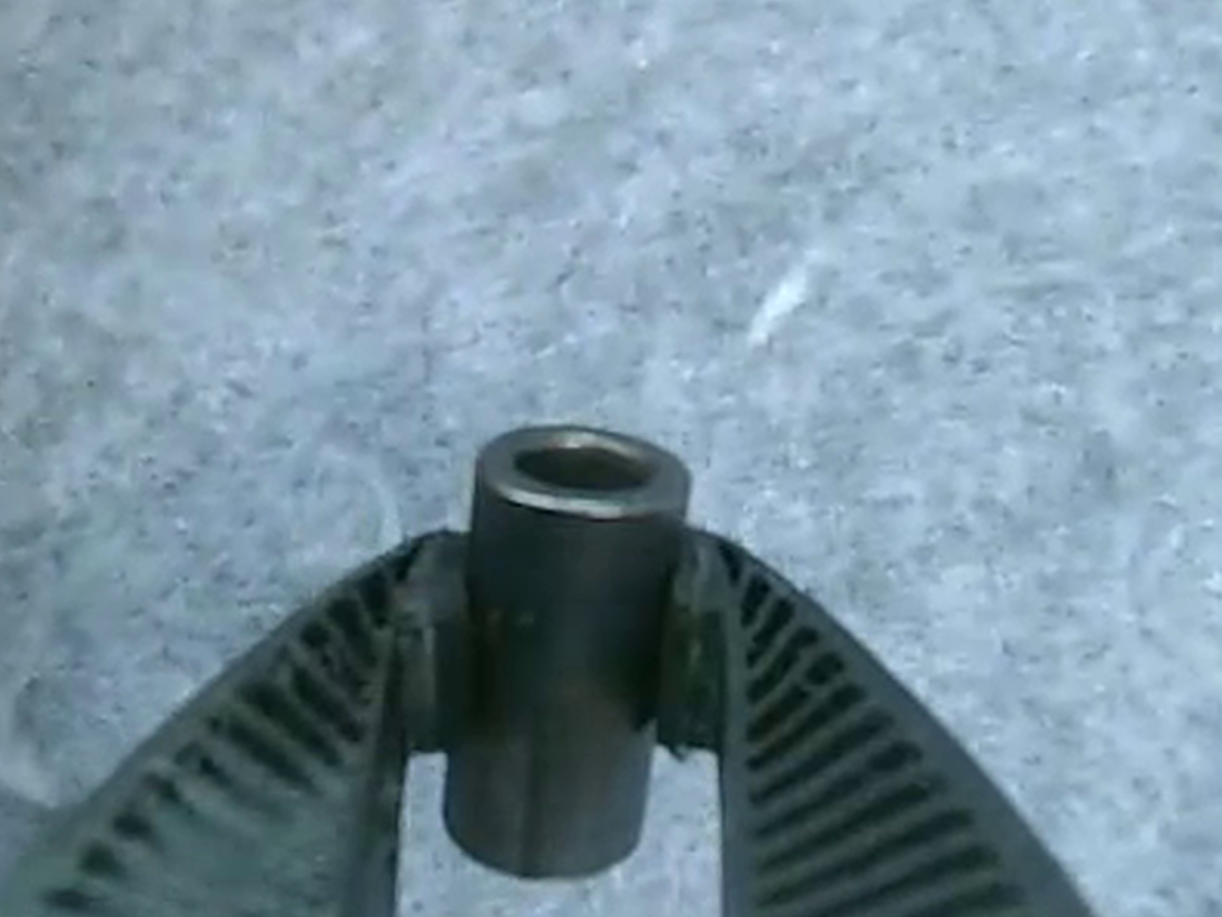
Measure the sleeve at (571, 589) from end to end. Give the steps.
True size ≈ 3.9 cm
Opposite edges: (536, 879), (591, 429)
Size in pixels = √((591 - 536)² + (879 - 429)²) = 453 px
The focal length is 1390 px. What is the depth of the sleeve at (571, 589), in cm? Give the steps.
Distance = focal length × true size / size in pixels = 1390 × 3.9 / 453 = 12.0 cm
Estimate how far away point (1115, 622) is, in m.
0.157
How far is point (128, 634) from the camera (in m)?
0.173
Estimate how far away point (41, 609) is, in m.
0.176
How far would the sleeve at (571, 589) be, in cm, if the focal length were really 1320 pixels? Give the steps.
Distance = focal length × true size / size in pixels = 1320 × 3.9 / 453 = 11.4 cm
